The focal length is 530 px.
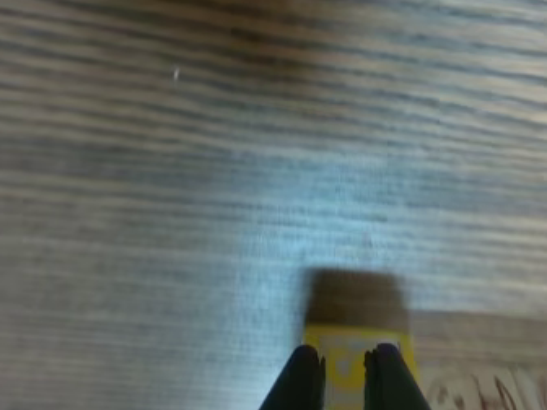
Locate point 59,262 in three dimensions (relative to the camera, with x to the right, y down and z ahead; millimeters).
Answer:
(-54, 15, 142)

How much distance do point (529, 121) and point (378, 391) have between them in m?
0.07

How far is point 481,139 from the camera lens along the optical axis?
116 millimetres

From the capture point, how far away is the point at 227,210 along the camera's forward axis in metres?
0.13

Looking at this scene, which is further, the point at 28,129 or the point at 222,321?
the point at 222,321

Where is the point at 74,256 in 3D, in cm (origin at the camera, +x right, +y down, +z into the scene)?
(-5.0, 1.3, 14.1)

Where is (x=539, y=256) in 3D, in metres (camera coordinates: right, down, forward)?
(0.069, 0.013, 0.131)

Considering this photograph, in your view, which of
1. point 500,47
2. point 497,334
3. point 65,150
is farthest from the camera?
point 497,334

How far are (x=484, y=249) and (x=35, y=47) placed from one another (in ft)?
0.37

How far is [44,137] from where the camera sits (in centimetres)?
12.4

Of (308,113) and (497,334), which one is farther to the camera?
(497,334)

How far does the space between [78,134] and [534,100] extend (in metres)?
0.10

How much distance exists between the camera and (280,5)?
0.10 m

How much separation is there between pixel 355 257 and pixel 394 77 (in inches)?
1.89

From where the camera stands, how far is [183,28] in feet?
0.36

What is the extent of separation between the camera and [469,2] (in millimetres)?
101

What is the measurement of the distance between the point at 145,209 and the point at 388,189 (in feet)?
0.19

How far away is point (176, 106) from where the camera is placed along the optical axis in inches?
4.64

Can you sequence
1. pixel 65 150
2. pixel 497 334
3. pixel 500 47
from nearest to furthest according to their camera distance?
pixel 500 47
pixel 65 150
pixel 497 334

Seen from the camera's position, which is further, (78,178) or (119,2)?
(78,178)

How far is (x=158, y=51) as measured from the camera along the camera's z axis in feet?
0.37

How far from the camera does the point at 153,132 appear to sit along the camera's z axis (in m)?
0.12

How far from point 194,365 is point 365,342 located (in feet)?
0.17
